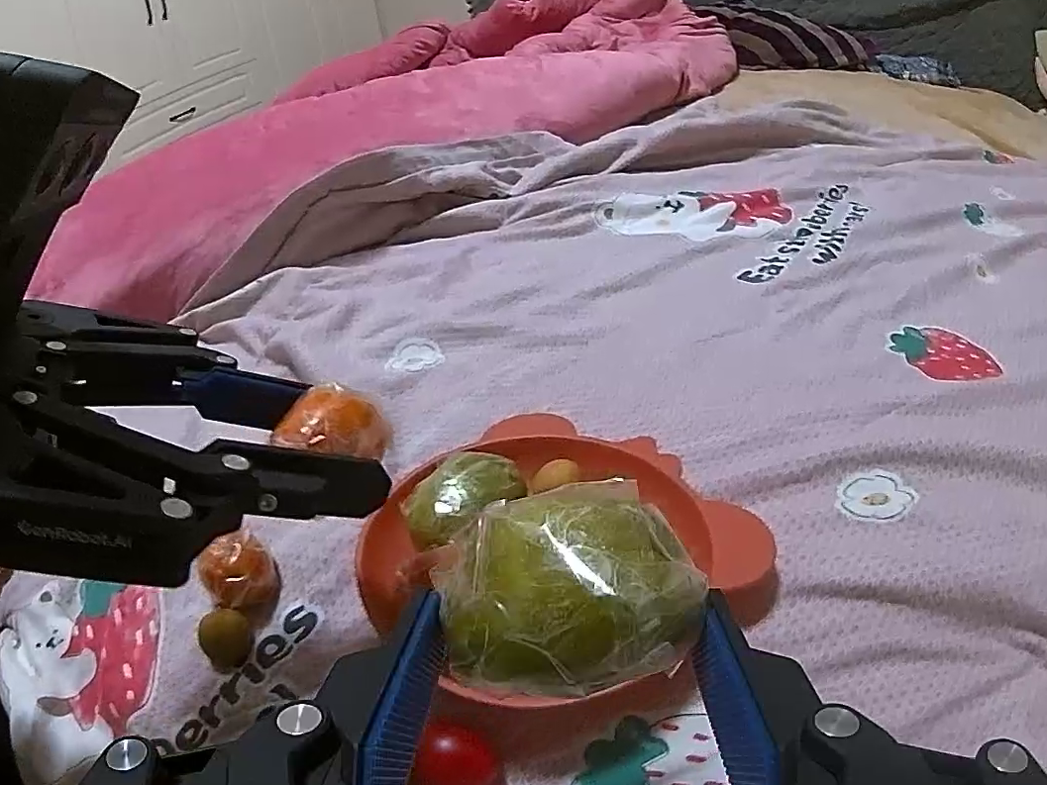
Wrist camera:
The physical width of the wrapped green fruit at (575, 594) comes out to five centimetres.
Measured in 3D, the distance from the wrapped green fruit at (575, 594) to the pink duvet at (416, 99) is sixty-six centimetres.
For the pink duvet versus the red tomato, closer to the camera is the red tomato.
The direct distance between the plate at (738, 554) and the small brown-green fruit at (225, 638) works out to twenty-two centimetres.
